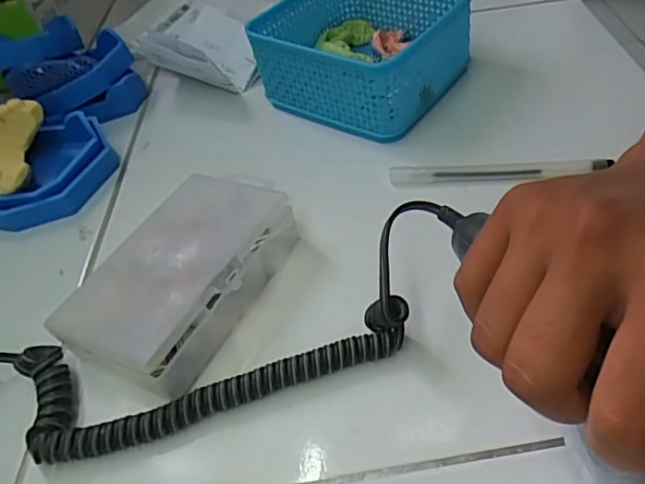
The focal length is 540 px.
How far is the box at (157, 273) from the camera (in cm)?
29.3
